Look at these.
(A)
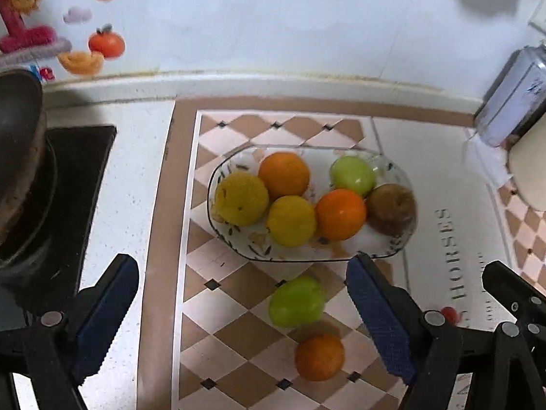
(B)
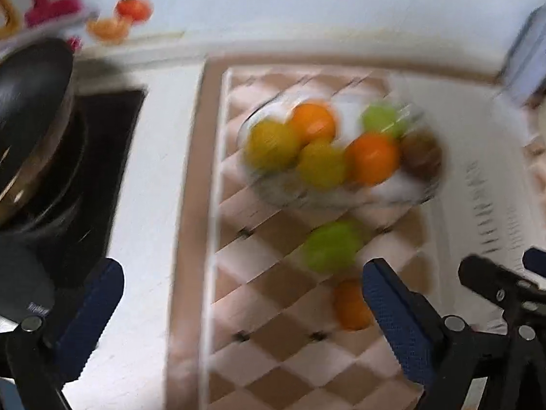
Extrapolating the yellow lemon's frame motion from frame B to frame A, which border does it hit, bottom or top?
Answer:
bottom
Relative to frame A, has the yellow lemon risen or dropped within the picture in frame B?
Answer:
risen
